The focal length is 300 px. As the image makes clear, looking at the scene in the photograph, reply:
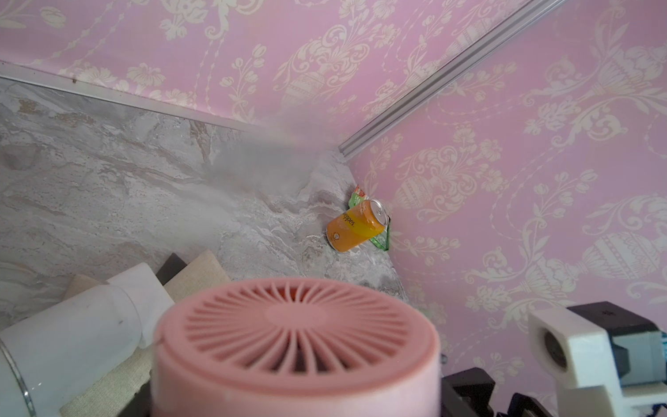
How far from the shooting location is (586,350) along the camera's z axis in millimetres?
175

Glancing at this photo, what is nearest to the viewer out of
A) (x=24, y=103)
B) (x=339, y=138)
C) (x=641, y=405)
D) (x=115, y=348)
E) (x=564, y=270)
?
(x=641, y=405)

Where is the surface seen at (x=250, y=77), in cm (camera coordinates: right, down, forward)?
(-14.7, -21.4, 49.7)

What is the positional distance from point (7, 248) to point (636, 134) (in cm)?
93.4

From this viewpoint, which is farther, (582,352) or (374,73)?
(374,73)

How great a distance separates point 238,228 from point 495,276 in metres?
0.601

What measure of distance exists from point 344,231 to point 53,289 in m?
0.438

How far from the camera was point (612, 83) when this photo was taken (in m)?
0.629

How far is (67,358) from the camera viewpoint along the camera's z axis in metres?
0.188

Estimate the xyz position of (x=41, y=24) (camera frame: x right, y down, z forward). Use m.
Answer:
(-0.324, -0.192, 0.282)

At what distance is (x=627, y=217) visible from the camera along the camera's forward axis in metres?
0.629

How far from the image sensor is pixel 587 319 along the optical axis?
18.7cm

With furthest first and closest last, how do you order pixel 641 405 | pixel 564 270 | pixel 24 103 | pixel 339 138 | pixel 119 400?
pixel 339 138 > pixel 564 270 > pixel 24 103 > pixel 641 405 > pixel 119 400

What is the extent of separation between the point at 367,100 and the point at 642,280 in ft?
2.000

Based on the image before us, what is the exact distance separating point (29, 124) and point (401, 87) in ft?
2.351

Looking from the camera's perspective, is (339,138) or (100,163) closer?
(100,163)

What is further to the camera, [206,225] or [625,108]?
[625,108]

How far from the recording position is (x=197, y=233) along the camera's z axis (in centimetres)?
38.5

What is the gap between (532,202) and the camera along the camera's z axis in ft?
2.306

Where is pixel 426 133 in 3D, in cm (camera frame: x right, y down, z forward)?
(23.6, -18.6, 81.3)

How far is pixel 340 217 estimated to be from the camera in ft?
1.959

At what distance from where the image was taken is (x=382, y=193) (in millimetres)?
880

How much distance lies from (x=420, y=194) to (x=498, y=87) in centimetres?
28.5
